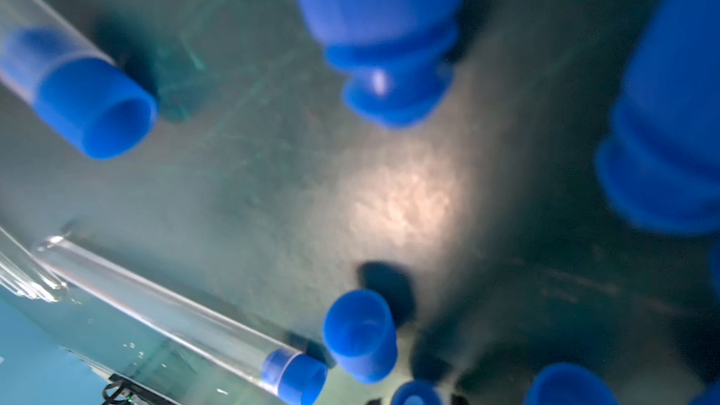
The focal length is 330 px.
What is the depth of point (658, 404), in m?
0.06
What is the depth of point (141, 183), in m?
0.09
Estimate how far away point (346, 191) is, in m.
0.06
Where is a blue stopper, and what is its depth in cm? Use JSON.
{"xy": [358, 321], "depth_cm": 7.0}
